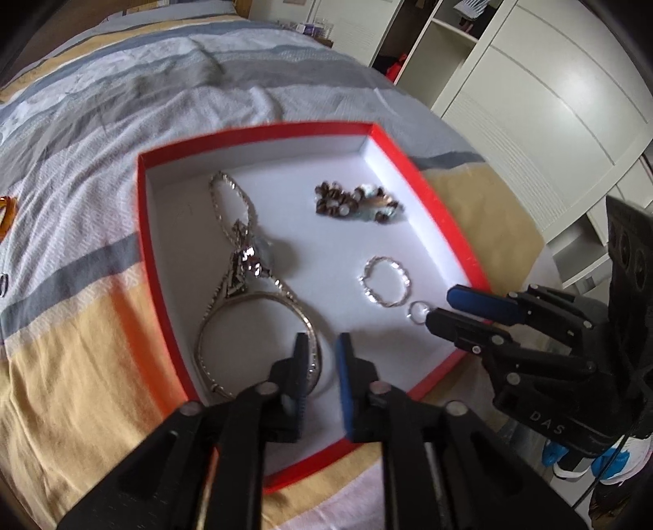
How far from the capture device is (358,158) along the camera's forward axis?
229 mm

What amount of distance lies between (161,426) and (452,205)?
29.2 cm

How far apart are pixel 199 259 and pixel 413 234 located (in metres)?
0.171

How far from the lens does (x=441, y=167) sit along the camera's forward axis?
27.0 cm

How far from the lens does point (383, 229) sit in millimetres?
199

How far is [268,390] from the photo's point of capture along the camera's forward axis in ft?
0.254

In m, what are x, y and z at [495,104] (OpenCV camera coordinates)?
(0.705, -0.698, 0.664)

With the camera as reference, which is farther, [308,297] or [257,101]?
[257,101]

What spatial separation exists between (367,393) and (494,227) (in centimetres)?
28.1

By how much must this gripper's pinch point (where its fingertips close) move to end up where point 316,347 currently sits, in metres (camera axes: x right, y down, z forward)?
(-0.004, 0.008, 0.013)

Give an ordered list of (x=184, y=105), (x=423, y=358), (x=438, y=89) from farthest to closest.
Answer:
1. (x=438, y=89)
2. (x=184, y=105)
3. (x=423, y=358)

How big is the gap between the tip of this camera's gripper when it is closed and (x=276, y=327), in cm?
2.9

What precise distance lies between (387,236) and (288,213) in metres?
0.081

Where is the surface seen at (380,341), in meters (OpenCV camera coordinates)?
(0.038, 0.044, 0.158)

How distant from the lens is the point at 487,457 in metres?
0.046

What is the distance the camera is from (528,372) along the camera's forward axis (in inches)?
3.28

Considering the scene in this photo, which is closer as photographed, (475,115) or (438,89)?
(475,115)

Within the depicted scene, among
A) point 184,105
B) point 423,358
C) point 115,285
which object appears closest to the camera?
point 115,285

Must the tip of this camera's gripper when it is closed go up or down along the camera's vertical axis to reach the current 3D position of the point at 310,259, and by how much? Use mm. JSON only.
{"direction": "up", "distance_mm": 45}

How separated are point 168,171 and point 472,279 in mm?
243

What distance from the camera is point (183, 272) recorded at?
135 millimetres

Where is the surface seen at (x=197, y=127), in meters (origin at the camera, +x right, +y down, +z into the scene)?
(-0.118, -0.138, 0.184)

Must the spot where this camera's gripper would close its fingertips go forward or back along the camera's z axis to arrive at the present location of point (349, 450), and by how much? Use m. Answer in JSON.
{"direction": "back", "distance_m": 0.036}

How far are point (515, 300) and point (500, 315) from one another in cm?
1.4

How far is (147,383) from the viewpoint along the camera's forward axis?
9.8 cm

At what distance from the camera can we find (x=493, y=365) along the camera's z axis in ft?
0.313

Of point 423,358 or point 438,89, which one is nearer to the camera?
point 423,358
